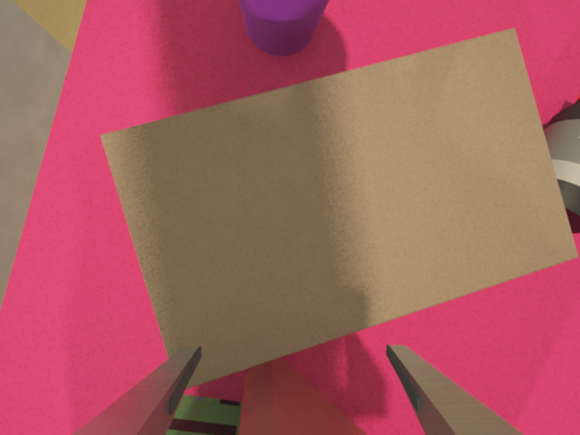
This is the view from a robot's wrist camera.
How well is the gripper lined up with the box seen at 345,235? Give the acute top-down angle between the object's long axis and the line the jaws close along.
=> 16 deg
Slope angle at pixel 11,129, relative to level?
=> 90 deg
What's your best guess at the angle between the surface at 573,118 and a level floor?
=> 66 deg
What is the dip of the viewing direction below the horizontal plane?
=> 85 deg
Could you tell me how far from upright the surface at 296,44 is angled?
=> 6 deg
